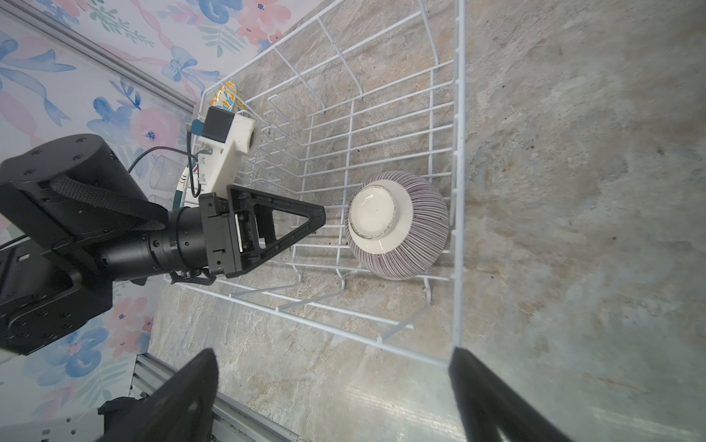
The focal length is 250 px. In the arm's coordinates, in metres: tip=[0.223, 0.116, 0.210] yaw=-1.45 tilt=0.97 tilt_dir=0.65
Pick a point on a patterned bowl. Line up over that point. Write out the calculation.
Patterned bowl: at (398, 212)
Where the gripper would land: (449, 328)
Offset right in the picture ≈ -0.013 m
Offset up in the picture ≈ 0.095 m
Picture right, in the arm's axes = (cos(yaw), sin(yaw)) = (cos(-1.45), sin(-1.45)) = (0.121, -0.993)
Picture up, in the arm's axes = (-sin(yaw), cos(yaw)) = (0.993, 0.121)
Move = offset right × picture right + offset up × picture up = -0.013 × (0.121, -0.993) + 0.095 × (0.993, 0.121) = (0.093, 0.024) m
Goal = tip + move = (0.223, 0.116) + (0.093, 0.024) = (0.316, 0.140) m
Length of the move = √(0.093² + 0.024²) = 0.096 m
Lined up already (within 0.02 m)? 0.096 ≥ 0.02, so no
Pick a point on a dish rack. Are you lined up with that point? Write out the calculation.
Dish rack: at (332, 137)
Where the gripper would land: (449, 328)
Offset right in the picture ≈ -0.135 m
Offset up in the picture ≈ 0.263 m
Picture right, in the arm's axes = (cos(yaw), sin(yaw)) = (cos(-1.45), sin(-1.45)) = (0.121, -0.993)
Picture up, in the arm's axes = (-sin(yaw), cos(yaw)) = (0.993, 0.121)
Move = offset right × picture right + offset up × picture up = -0.135 × (0.121, -0.993) + 0.263 × (0.993, 0.121) = (0.245, 0.166) m
Goal = tip + move = (0.223, 0.116) + (0.245, 0.166) = (0.468, 0.282) m
Length of the move = √(0.245² + 0.166²) = 0.296 m
Lined up (within 0.02 m)? 0.296 ≥ 0.02, so no
